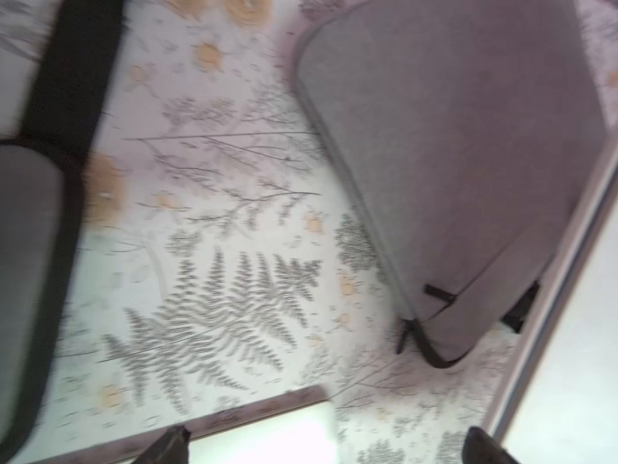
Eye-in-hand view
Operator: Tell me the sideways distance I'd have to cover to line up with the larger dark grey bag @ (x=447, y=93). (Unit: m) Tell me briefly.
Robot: Something like 0.101 m right.
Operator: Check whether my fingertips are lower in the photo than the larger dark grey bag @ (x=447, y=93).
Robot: Yes.
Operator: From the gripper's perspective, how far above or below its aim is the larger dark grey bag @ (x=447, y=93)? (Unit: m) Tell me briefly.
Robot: Offset is 0.102 m up.
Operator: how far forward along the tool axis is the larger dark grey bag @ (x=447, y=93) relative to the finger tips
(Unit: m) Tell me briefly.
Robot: Around 0.223 m to go.
